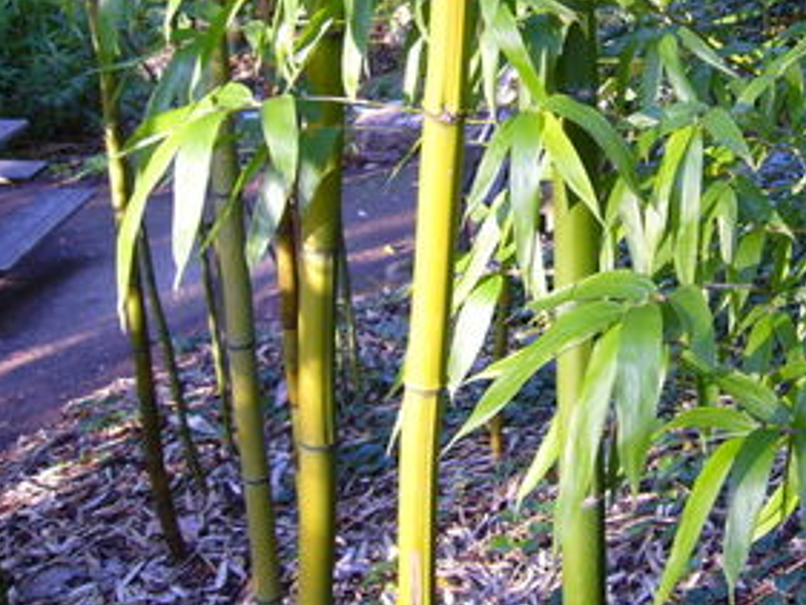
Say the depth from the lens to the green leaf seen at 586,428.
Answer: Maybe 62.8 inches.
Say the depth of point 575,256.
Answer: Maybe 73.4 inches.
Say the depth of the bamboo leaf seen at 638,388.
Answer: Maybe 61.1 inches.
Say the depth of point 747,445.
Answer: Maybe 64.9 inches.
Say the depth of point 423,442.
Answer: Maybe 68.2 inches.
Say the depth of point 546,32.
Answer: Maybe 71.4 inches.
